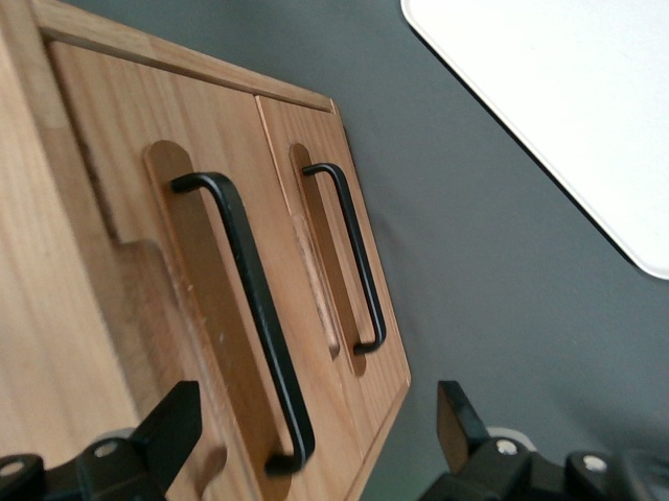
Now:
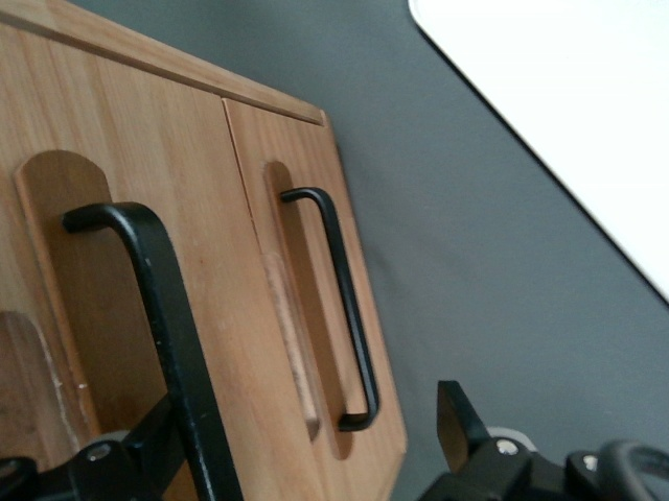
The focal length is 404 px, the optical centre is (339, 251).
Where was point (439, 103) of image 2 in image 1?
[430, 88]
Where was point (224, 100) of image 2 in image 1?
[257, 97]
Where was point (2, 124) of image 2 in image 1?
[135, 125]
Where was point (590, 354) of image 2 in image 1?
[561, 294]
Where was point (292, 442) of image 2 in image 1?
[318, 355]
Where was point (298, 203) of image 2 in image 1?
[316, 175]
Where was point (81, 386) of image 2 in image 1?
[189, 288]
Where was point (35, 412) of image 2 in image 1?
[167, 300]
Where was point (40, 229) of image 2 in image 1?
[160, 190]
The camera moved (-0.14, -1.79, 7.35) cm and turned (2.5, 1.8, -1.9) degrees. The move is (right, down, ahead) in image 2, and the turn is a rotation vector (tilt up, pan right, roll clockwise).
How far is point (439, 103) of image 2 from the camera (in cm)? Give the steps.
Same point in image 1: (430, 88)
Lens distortion: small
With the camera's turn undone = (430, 88) rotated by (-2.5, -1.8, 1.9) degrees = (420, 112)
Disparity in x = 420 - 439 = -19 px
Pixels from centre = 420 - 339 = 81 px
Depth = (focal length × move right - pixels from centre × move ahead) / disparity = (404 × (-0.14) - 81 × 7.35) / (-19) = (-56.56 - 595.35) / (-19) = -651.91 / (-19) = 34.3 cm
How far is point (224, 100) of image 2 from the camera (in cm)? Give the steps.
Same point in image 1: (257, 97)
Lens distortion: small
With the camera's turn undone = (257, 97) rotated by (-2.5, -1.8, 1.9) degrees = (250, 113)
Disparity in x = 250 - 224 = 26 px
Pixels from centre = 250 - 339 = -89 px
Depth = (focal length × move right - pixels from centre × move ahead) / disparity = (404 × (-0.14) - (-89) × 7.35) / 26 = (-56.56 - (-654.15)) / 26 = 597.59 / 26 = 23.0 cm
